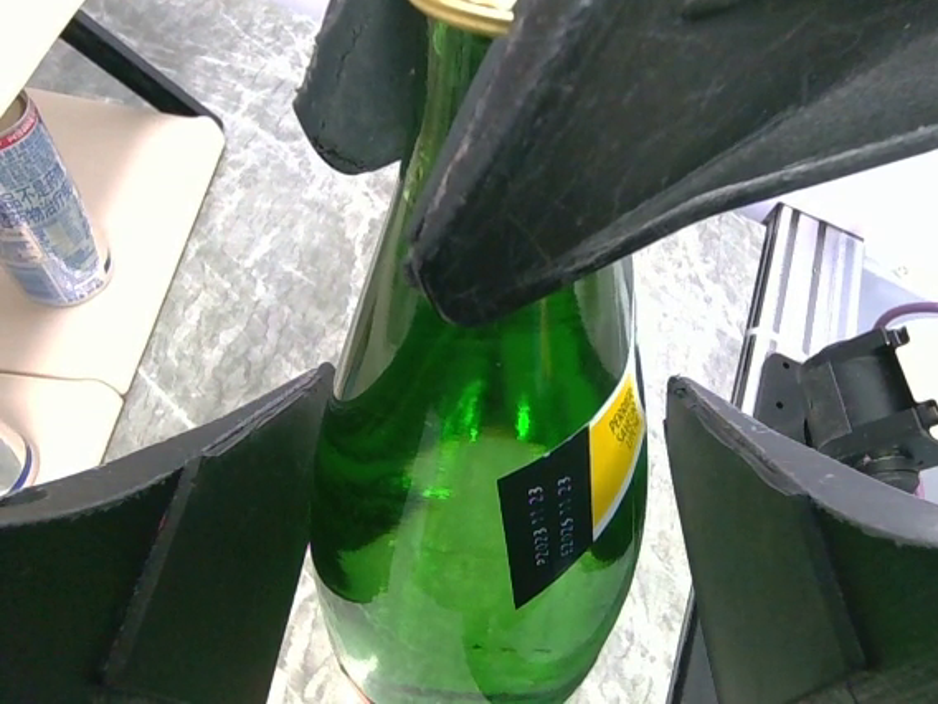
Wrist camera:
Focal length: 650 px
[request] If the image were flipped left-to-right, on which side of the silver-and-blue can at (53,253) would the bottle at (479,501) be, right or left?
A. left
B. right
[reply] A
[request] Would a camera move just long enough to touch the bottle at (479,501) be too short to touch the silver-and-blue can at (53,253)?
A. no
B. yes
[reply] B
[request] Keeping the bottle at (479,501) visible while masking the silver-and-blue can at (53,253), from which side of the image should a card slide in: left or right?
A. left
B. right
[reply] A
